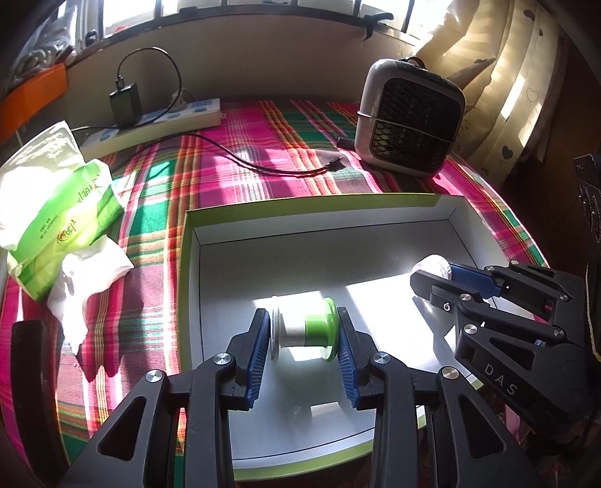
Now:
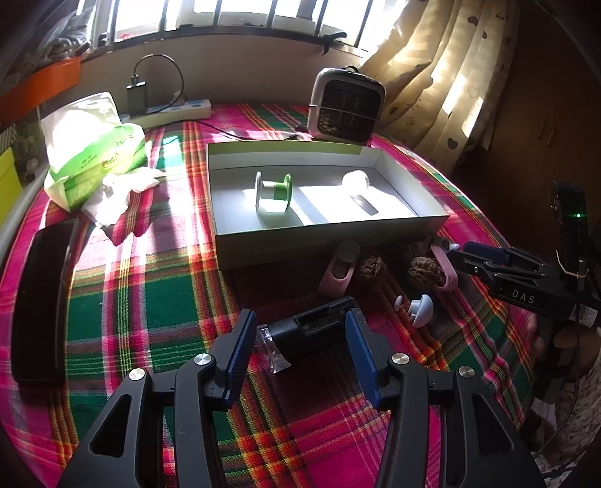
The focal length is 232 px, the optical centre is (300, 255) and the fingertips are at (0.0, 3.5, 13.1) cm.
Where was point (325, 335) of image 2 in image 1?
out of view
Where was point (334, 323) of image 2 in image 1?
out of view
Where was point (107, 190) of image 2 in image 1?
[68, 282]
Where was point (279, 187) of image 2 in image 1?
[314, 329]
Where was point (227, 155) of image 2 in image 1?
[229, 225]
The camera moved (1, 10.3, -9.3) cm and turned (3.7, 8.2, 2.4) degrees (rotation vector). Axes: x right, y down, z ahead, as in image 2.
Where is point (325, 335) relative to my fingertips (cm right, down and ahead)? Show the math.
In image 1: out of view, so can't triangulate
Depth by eye ≈ 12.9 cm
Right of the camera ≈ 1.4 cm
Down from the camera ≈ 4.7 cm
From the fingertips = (right, down, depth) - fingertips = (1.4, 4.7, 12.9) - (0.0, 3.5, 13.1) = (1.4, 1.2, -0.2) cm
Is that point where the fingertips would close? maybe
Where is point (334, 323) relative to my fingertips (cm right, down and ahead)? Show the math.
In image 1: out of view, so can't triangulate
Depth by eye ≈ 13.3 cm
Right of the camera ≈ 2.1 cm
Down from the camera ≈ 4.0 cm
From the fingertips = (right, down, depth) - fingertips = (2.1, 4.0, 13.3) - (0.0, 3.5, 13.1) = (2.1, 0.5, 0.2) cm
Is that point where the fingertips would close? maybe
